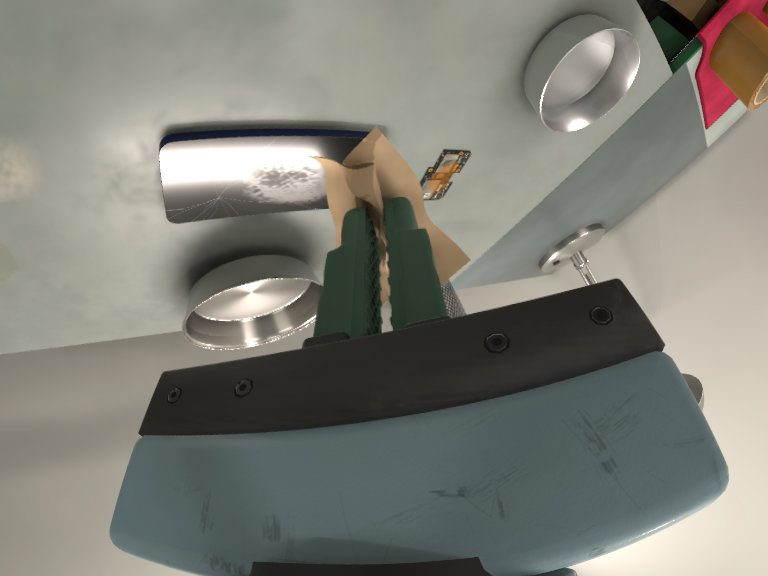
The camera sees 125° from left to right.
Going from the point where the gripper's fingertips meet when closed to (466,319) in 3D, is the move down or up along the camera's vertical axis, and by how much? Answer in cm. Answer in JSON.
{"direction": "down", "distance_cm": 3.4}

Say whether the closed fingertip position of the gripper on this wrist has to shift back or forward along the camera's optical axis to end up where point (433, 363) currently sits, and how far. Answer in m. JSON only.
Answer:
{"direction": "back", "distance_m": 0.090}

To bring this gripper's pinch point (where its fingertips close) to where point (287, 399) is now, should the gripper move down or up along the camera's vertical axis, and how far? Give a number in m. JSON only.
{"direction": "down", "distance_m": 0.049}

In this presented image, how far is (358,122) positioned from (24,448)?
109.7 centimetres

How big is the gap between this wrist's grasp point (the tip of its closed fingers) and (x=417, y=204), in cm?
1.9

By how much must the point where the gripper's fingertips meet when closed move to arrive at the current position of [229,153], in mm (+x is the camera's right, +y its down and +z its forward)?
(-90, -51, 35)

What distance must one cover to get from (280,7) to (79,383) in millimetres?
1031

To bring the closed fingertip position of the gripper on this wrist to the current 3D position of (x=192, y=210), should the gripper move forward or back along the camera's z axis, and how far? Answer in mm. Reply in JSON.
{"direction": "forward", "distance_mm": 62}

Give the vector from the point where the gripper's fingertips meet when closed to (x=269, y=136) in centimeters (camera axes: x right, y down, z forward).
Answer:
(-6.6, -6.1, 3.7)

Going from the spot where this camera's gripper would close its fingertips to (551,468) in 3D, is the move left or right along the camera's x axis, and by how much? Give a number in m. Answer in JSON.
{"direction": "right", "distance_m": 0.024}

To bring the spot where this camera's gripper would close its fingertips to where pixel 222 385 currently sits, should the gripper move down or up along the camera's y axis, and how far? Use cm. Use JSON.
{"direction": "down", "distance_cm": 4.9}

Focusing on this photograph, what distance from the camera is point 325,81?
176 millimetres

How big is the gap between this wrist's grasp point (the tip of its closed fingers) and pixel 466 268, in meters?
0.43

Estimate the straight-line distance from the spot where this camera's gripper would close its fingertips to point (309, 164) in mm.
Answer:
102

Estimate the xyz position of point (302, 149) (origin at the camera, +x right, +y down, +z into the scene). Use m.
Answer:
(-0.051, -0.087, 0.208)

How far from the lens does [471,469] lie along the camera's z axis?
4.3 cm

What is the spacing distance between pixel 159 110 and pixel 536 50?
242mm

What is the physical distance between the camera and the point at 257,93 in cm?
16.5

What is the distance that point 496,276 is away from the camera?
2.174 ft

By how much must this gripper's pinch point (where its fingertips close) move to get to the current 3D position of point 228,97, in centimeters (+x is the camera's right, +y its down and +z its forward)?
(-8.3, -7.5, 0.9)
